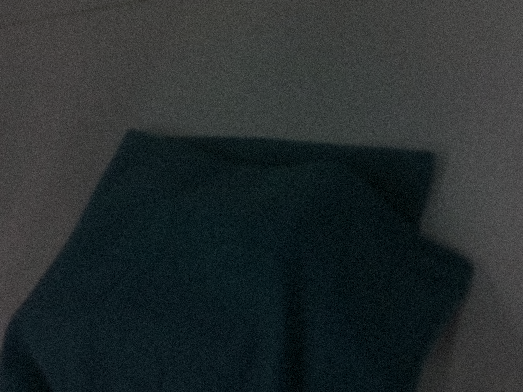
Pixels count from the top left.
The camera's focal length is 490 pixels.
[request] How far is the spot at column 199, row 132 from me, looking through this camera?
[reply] 0.371 metres.
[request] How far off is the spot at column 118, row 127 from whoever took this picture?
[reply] 0.424 metres.
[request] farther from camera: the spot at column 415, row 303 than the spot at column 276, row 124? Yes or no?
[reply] No.
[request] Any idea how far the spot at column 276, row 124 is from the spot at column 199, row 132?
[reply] 0.067 metres.
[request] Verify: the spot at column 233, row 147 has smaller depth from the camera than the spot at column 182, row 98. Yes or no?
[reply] Yes.
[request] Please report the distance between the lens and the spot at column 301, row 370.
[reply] 0.232 metres.
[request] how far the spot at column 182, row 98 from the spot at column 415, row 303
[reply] 0.246 metres.
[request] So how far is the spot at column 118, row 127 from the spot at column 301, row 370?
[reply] 0.277 metres.
